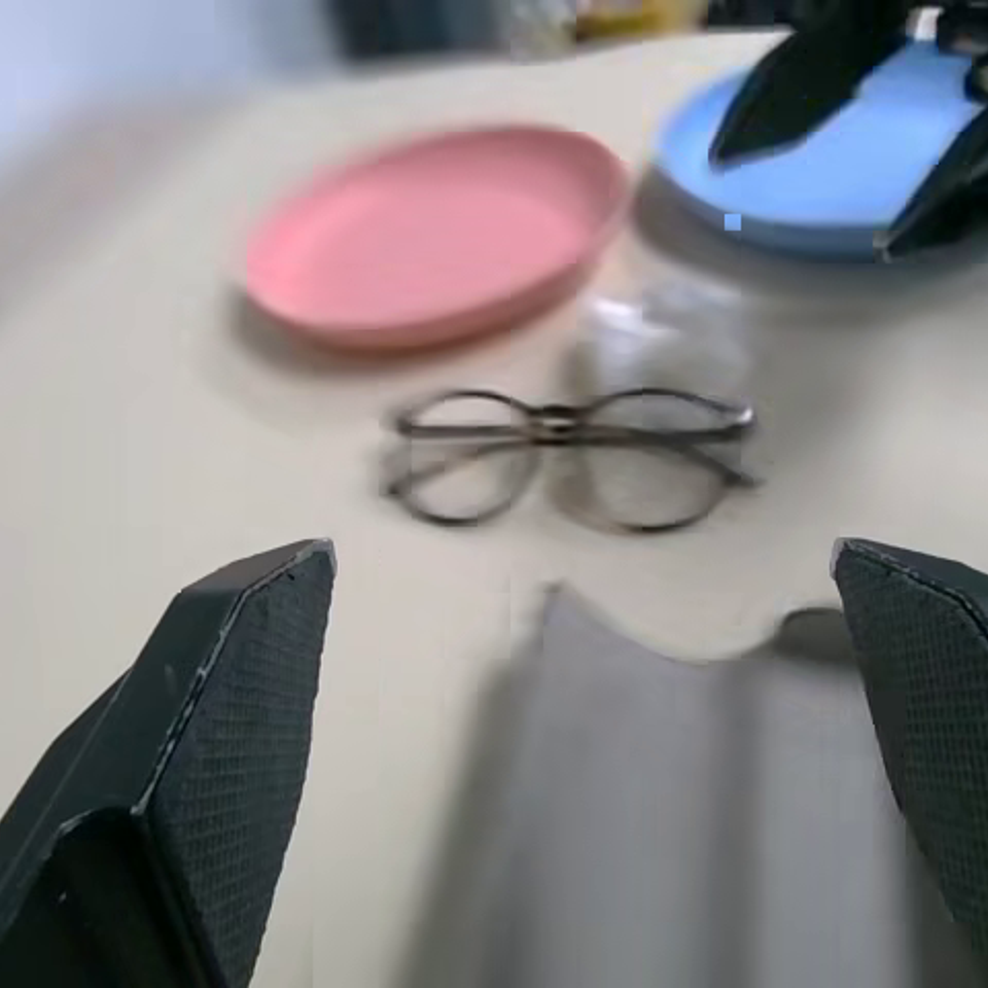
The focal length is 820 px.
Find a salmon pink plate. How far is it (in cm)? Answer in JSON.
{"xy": [536, 194], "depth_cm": 44.2}
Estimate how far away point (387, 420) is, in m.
0.328
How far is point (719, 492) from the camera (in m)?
0.266
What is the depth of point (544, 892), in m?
0.182
